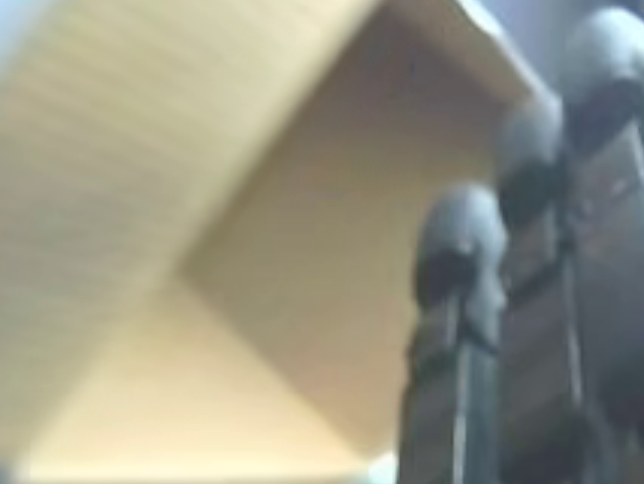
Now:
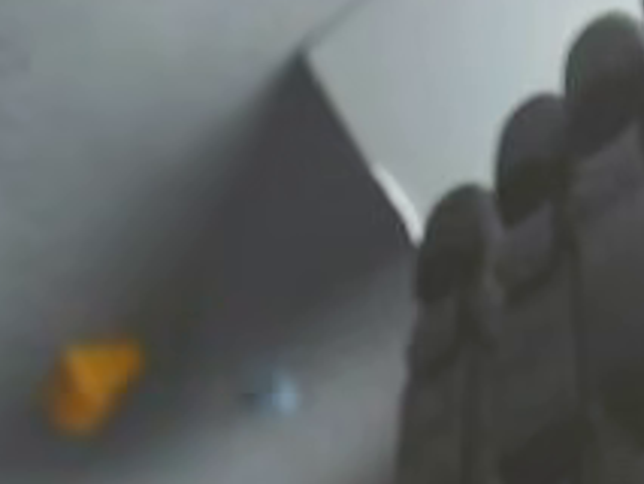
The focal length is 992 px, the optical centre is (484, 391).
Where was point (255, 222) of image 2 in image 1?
out of view
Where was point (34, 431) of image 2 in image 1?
out of view
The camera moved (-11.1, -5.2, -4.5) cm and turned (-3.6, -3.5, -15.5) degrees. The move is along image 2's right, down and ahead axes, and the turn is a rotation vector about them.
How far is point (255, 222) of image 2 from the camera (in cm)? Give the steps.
Match in image 1: out of view, so can't triangulate
Depth by eye: about 38.0 cm
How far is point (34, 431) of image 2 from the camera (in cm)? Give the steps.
Match in image 1: out of view, so can't triangulate
Depth by eye: about 43.6 cm
